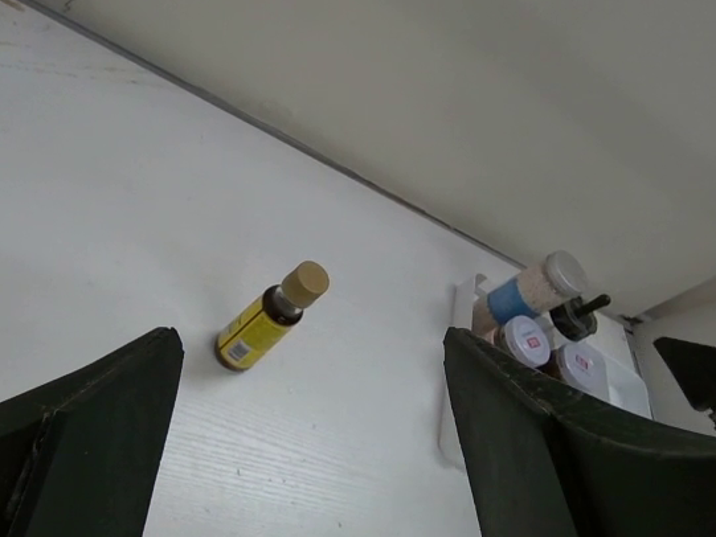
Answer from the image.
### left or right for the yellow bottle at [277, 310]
left

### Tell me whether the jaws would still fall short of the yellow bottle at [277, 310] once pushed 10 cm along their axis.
yep

